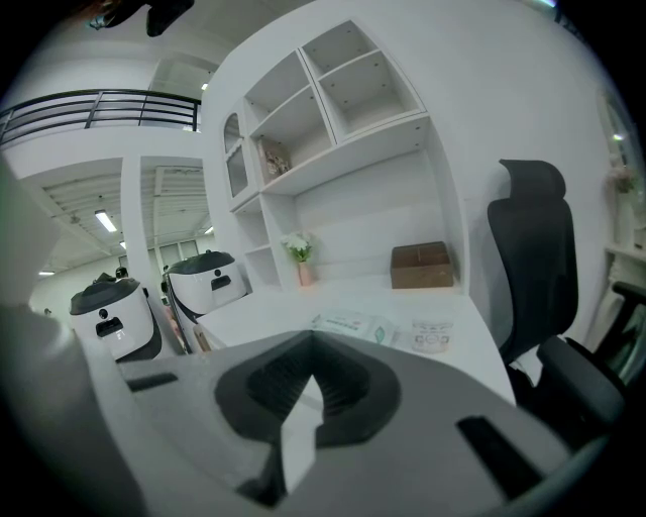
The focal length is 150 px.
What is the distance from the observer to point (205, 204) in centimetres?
289.2

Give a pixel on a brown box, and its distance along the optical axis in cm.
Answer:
(421,264), 42.2 cm

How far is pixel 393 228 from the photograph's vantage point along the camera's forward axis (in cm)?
60.5

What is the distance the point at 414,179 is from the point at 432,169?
8.2 centimetres

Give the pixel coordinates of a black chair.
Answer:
(535, 262)

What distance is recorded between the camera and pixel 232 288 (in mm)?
1069

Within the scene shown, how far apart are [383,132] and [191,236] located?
15.995 ft

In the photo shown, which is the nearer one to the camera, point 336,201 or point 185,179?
point 336,201

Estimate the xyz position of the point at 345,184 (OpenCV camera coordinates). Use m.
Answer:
(0.125, -0.345, 0.662)

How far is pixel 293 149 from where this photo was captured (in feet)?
2.453

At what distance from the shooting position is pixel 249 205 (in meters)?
0.732

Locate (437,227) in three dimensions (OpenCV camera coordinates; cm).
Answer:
(47.2, -12.2, 51.0)

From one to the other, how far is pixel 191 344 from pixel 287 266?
1.065 meters

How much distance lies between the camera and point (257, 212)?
905 mm

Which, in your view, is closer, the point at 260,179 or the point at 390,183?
the point at 390,183

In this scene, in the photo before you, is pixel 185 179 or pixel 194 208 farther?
pixel 194 208

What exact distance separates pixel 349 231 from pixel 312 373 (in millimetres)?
666

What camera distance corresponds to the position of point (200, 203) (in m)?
2.734

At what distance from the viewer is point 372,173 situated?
0.587m
